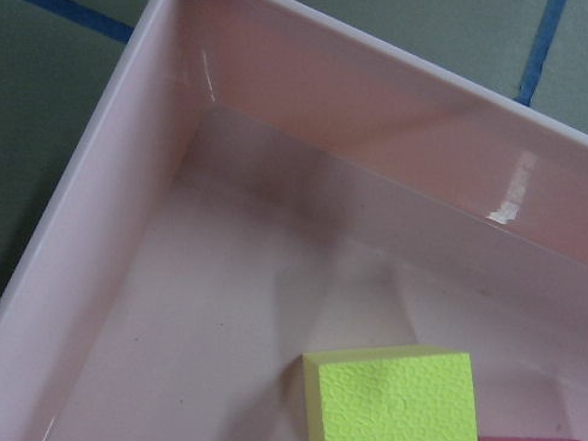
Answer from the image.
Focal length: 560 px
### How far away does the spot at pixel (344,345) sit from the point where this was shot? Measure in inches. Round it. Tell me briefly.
Looks like 11 inches.

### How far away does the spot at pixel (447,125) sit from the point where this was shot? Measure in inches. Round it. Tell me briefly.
Looks like 9 inches.

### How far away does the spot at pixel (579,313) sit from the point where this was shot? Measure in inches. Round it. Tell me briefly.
Looks like 12 inches.

